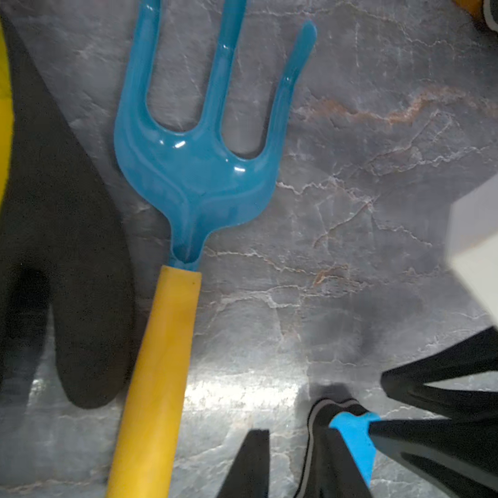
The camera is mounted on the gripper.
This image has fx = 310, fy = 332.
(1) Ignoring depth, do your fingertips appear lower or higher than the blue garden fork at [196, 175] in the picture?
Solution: lower
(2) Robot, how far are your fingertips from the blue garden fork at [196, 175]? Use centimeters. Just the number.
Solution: 10.5
